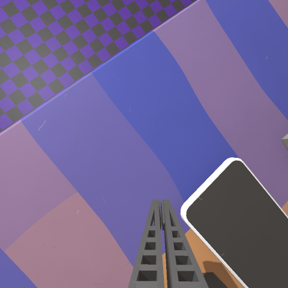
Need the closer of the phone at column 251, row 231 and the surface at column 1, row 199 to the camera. surface at column 1, row 199
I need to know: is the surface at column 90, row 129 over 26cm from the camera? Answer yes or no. No.
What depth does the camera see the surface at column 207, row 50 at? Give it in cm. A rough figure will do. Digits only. 19
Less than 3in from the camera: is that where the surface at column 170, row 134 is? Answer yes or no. No.
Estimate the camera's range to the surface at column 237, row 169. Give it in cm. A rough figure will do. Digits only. 18
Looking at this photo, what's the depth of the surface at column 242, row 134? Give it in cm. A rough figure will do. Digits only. 19
